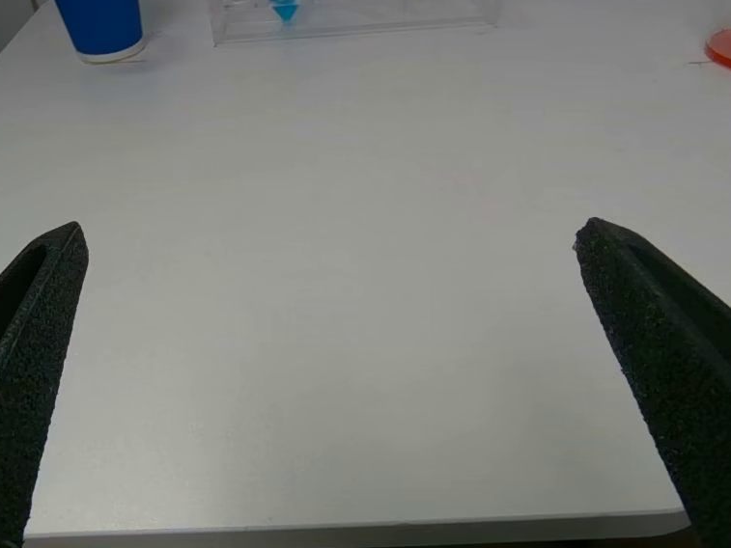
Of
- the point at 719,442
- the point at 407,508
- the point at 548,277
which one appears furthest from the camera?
the point at 548,277

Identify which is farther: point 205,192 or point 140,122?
point 140,122

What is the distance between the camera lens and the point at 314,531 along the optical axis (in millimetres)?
215

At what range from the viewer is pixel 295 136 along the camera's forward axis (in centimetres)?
39.8

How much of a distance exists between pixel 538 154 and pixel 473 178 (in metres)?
0.047

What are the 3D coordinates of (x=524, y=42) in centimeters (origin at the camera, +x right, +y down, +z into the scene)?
(12.2, -18.1, 49.8)

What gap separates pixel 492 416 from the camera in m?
0.248

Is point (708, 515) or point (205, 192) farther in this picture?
point (205, 192)

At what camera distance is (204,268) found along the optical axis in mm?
308

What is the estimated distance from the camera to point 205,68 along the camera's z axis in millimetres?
479

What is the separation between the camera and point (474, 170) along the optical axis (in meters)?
0.369

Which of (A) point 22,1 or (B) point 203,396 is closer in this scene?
(B) point 203,396

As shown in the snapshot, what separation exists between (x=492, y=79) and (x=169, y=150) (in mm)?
231

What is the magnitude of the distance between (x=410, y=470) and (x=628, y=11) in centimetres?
46.8

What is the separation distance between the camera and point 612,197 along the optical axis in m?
0.349

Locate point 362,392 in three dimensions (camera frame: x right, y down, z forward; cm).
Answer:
(-0.2, 4.8, 25.5)

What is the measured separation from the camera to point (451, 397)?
0.832 ft

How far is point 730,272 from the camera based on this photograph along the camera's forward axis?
0.306 metres

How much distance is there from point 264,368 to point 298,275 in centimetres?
5.8

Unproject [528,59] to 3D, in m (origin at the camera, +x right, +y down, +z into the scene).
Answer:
(0.119, -0.160, 0.474)

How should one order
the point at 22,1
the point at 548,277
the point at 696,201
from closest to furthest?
the point at 548,277, the point at 696,201, the point at 22,1

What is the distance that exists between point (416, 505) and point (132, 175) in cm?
26.0

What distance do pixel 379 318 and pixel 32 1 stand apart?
66.2cm
